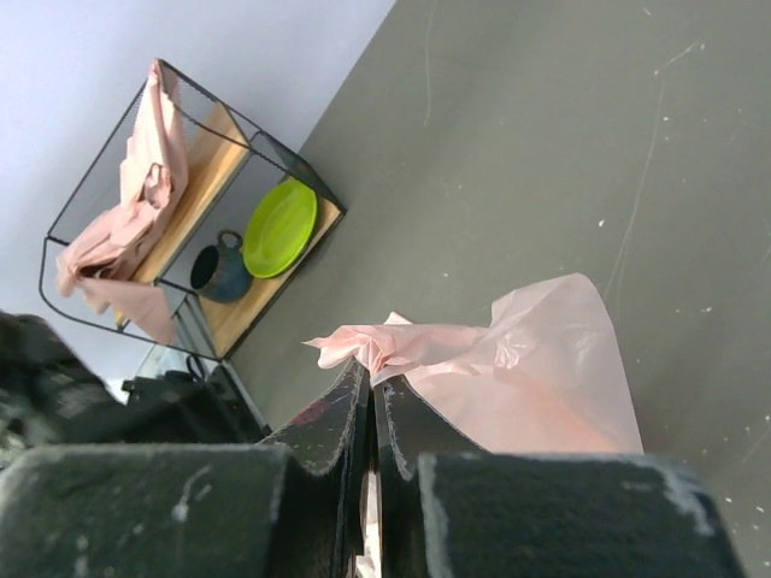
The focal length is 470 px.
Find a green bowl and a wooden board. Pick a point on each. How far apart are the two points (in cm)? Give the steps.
Green bowl: at (282, 223), depth ≈ 67.9 cm
Wooden board: at (229, 319), depth ≈ 71.4 cm
Gap in the image plane ≈ 16.6 cm
Depth gap = 71.4 − 67.9 = 3.5 cm
Straight-line distance = √(gap in the image plane² + depth gap²) = √(16.6² + 3.5²) = 17.0 cm
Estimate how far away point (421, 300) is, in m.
0.514
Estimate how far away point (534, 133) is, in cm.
49.6
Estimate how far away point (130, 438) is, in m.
0.269
